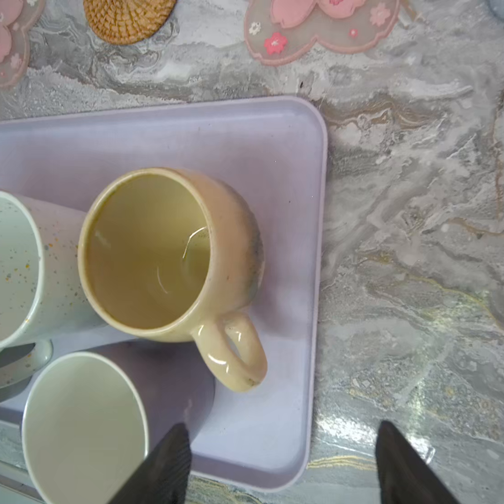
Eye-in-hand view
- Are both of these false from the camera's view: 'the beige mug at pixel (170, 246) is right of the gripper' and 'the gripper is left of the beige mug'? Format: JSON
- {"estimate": "yes"}
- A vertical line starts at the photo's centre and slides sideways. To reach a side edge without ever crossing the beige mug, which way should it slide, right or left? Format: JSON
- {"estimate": "right"}
